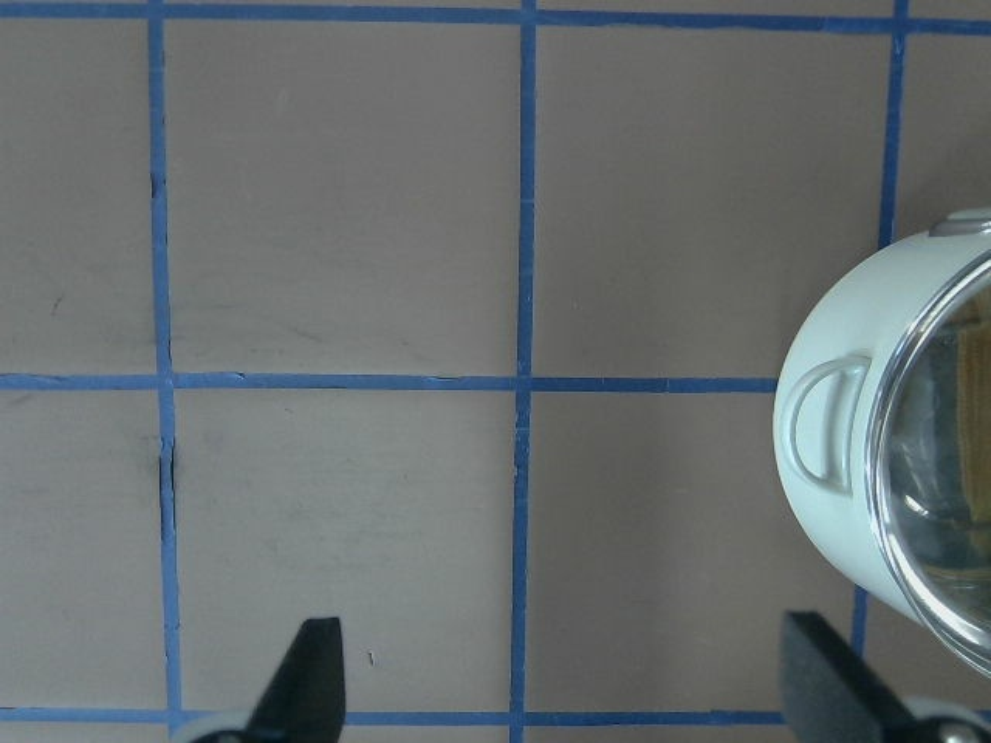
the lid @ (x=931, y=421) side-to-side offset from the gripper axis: Right: 0.264 m
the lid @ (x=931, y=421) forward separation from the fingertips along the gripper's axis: 0.298 m
